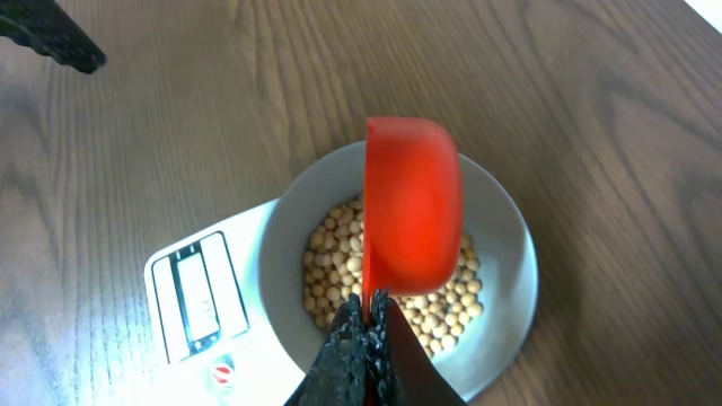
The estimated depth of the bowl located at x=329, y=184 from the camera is 8 inches.
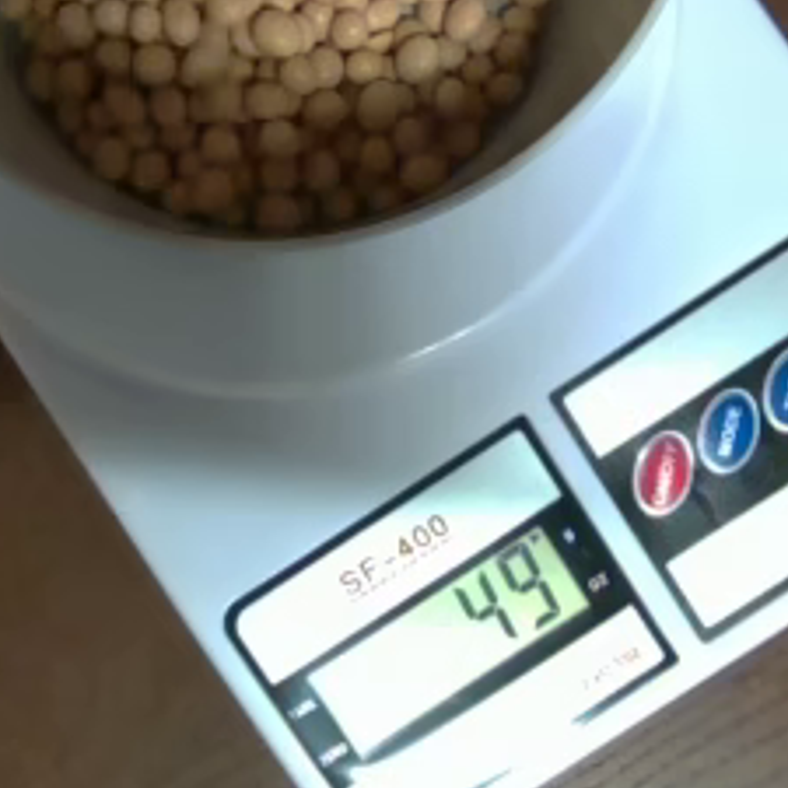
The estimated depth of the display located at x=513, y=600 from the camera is 8 inches.
